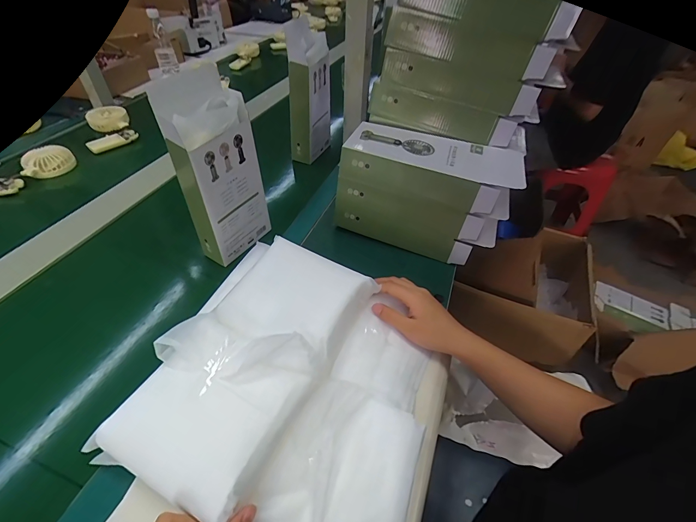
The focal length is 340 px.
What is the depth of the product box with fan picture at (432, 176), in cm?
51.9
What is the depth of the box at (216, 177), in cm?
49.3
